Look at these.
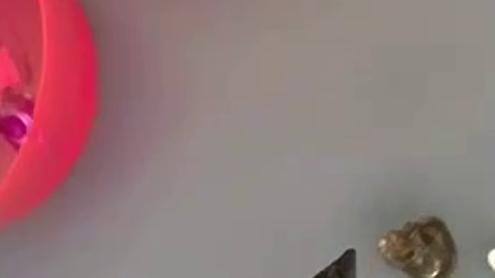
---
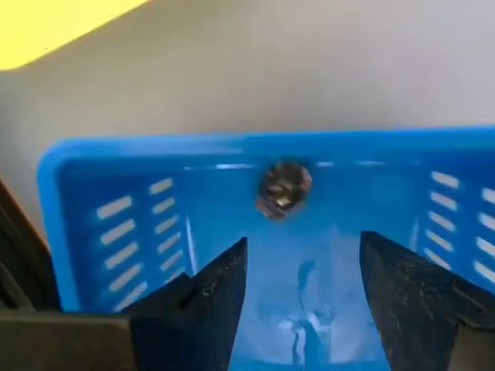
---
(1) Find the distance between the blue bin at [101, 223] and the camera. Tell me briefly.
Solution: Approximately 8.7 cm.
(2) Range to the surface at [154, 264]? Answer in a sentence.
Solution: The camera is 11.1 cm from the surface at [154, 264].
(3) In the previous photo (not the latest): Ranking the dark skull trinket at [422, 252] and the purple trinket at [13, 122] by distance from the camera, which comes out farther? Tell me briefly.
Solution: The purple trinket, I'd say.
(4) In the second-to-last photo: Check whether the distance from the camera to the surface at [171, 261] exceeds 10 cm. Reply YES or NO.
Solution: YES
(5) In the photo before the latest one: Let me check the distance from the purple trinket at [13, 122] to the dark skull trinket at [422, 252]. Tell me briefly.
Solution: Approximately 13.4 cm.
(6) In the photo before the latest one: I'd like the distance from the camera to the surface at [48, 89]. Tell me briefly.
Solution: Approximately 16.1 cm.
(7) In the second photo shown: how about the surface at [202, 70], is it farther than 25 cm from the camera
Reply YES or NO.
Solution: NO
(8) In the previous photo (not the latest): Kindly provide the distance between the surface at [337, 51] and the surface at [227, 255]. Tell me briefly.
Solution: Somewhere around 7.3 cm.
